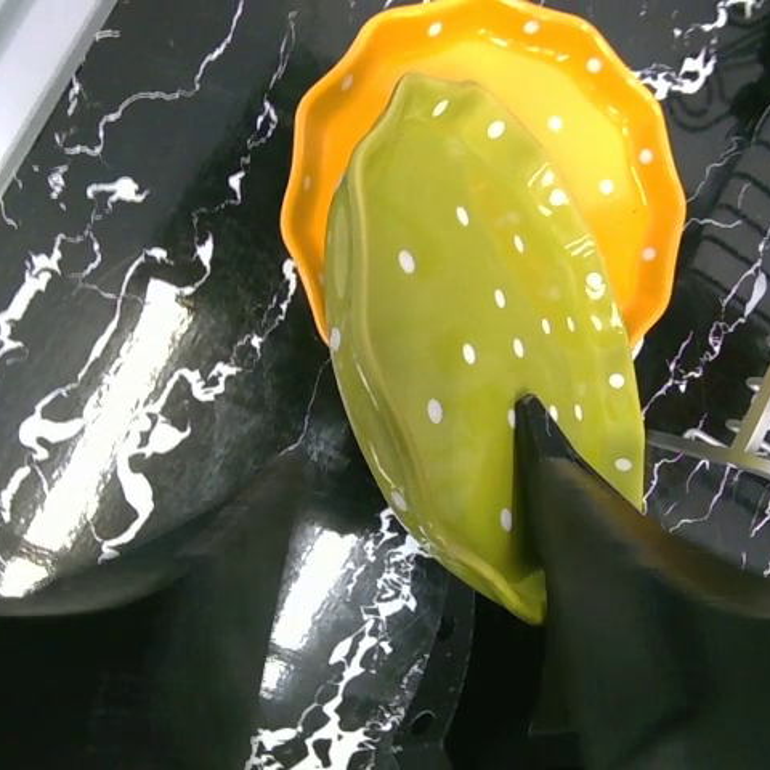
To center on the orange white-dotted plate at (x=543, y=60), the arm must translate right.
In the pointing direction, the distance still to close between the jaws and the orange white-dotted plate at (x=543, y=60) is 23cm.
